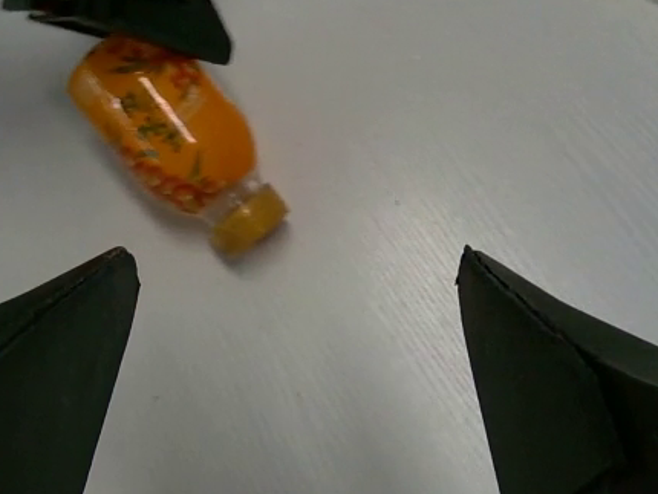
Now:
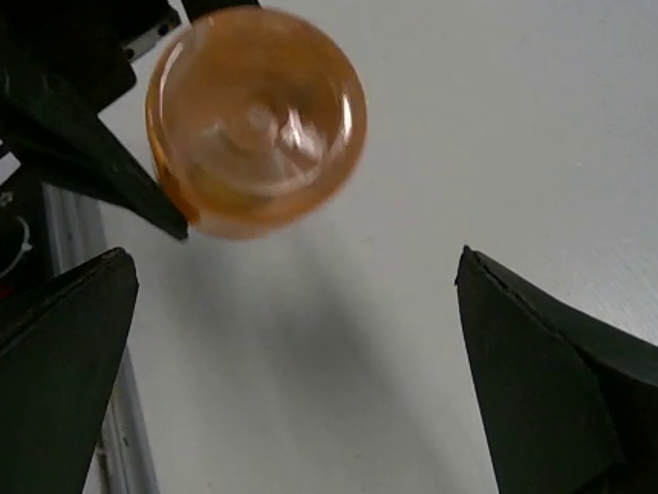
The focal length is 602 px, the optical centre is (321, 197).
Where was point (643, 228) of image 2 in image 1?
[478, 132]
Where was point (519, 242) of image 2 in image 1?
[347, 145]
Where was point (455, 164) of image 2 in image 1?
[275, 50]
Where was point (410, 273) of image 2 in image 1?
hidden
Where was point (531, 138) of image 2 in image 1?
[363, 24]
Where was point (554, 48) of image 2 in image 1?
out of view
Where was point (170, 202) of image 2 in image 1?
moved
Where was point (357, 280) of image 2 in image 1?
hidden
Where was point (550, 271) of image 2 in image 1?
[380, 179]
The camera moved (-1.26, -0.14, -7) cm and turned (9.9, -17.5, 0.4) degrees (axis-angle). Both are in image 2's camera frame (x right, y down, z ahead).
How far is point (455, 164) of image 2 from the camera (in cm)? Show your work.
In image 1: (275, 50)
Lens distortion: small
Without the rotation = (275, 50) rotated by (-9.9, 17.5, -0.4) degrees = (460, 155)
Shift in y = 155 - 164 = -9 px, too small to triangulate
Depth ≈ 43.3 cm
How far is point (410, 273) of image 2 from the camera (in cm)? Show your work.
In image 1: hidden, so can't triangulate
Depth ≈ 40.5 cm
